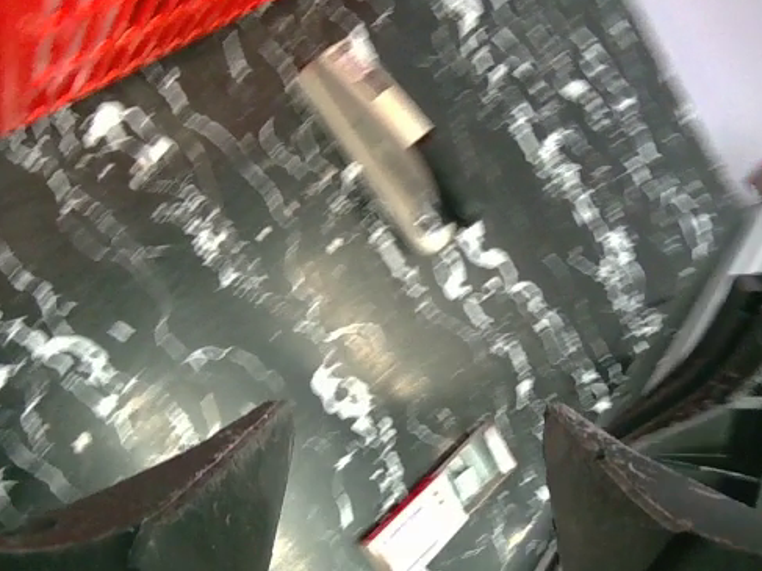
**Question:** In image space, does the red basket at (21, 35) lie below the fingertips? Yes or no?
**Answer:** No.

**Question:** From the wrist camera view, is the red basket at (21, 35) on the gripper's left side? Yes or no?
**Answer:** yes

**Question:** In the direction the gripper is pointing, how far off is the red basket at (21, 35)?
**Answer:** Along the tool axis, the red basket at (21, 35) sits beyond the tool tip by 0.138 metres.

